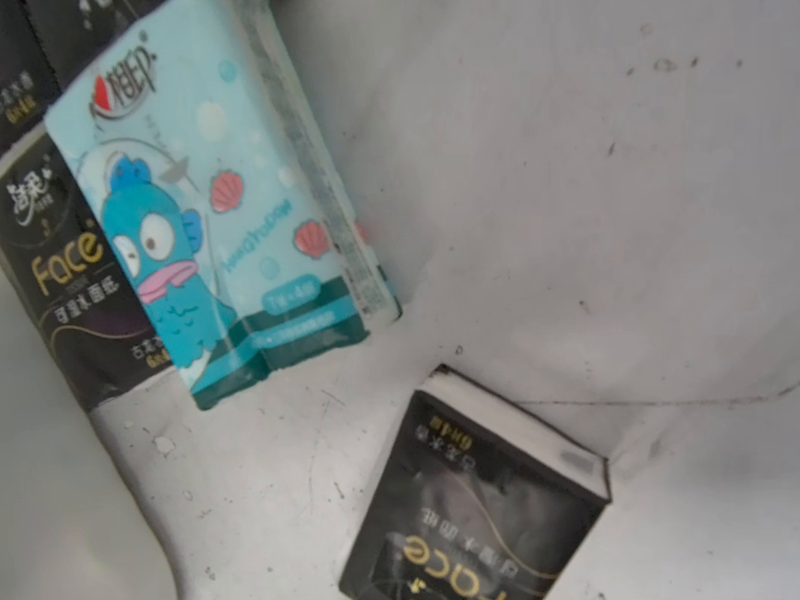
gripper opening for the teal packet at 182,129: 54 millimetres
